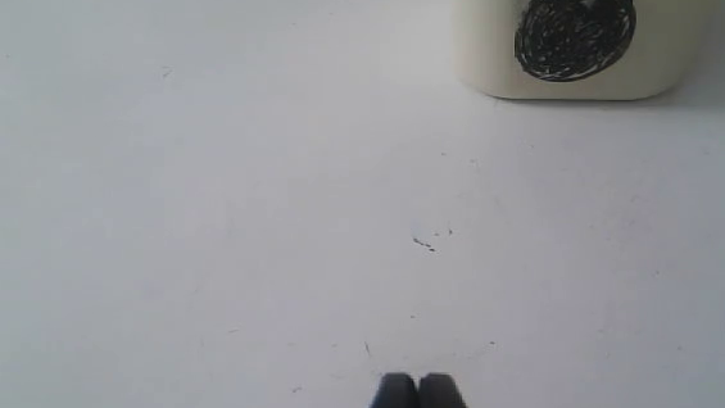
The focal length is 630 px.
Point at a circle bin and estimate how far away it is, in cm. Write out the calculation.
Position in the image: (578, 28)
Edge pixels: (454, 35), (701, 35)
Size in pixels = 701 - 454 = 247 px
Real size ≈ 14.3 cm
Distance = focal length * real size / size in pixels = 630 * 14.3 / 247 = 36.5 cm
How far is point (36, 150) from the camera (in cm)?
38.3
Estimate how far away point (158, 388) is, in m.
0.264
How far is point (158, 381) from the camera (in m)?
0.266
